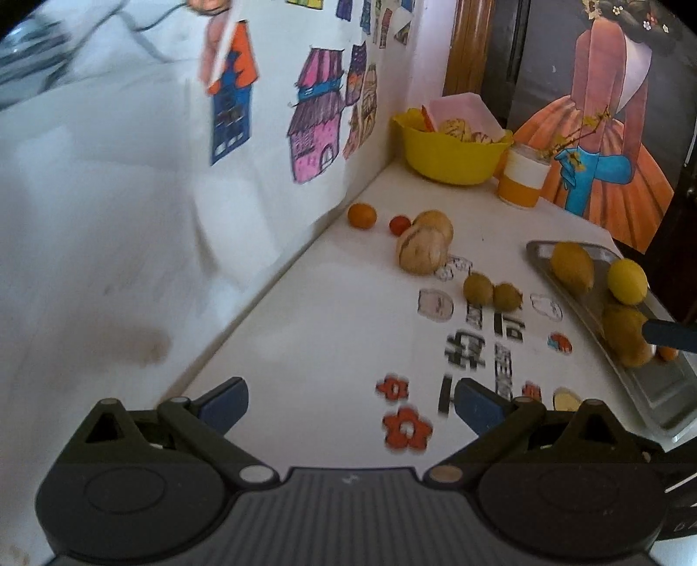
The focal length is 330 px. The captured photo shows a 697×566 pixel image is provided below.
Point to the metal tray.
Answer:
(654, 387)

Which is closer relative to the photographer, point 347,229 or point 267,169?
point 267,169

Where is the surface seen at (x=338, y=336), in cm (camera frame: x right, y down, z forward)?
(-0.9, 2.5, 23.4)

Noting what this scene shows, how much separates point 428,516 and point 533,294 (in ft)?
1.071

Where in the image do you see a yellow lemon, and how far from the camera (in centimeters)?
(627, 281), 29.1 centimeters

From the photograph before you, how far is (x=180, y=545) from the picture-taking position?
3.4cm

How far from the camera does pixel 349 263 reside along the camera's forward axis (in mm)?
307

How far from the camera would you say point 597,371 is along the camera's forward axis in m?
0.232

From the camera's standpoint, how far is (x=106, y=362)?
120 mm

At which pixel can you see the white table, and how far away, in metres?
(304, 330), 0.235 metres

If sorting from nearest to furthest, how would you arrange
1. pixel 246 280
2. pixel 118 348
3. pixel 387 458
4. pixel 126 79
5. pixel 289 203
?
pixel 126 79, pixel 118 348, pixel 387 458, pixel 246 280, pixel 289 203

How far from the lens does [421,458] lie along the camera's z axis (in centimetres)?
16.9

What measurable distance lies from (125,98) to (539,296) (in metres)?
0.377

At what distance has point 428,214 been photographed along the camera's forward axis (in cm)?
33.4

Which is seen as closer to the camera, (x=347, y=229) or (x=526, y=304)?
(x=526, y=304)

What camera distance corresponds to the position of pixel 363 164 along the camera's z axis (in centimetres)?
40.8

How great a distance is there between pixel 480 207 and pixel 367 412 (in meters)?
0.405

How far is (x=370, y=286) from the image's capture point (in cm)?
28.4

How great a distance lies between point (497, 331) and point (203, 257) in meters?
0.236

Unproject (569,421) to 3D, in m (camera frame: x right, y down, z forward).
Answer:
(0.066, 0.036, 0.076)
